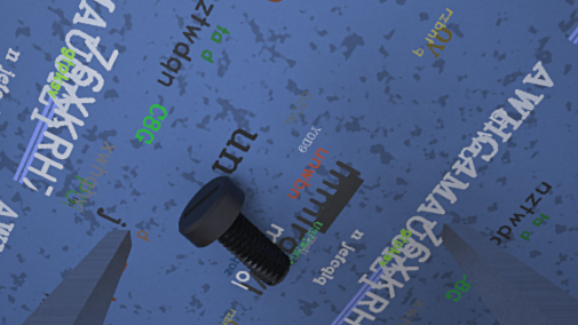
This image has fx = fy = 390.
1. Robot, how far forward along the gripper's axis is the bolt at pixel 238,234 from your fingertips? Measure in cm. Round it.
8
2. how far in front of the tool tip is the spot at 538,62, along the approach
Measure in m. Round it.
0.11
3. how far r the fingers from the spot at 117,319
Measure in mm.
201
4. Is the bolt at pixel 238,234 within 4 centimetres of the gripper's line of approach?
no
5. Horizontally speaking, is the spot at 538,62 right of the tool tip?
yes
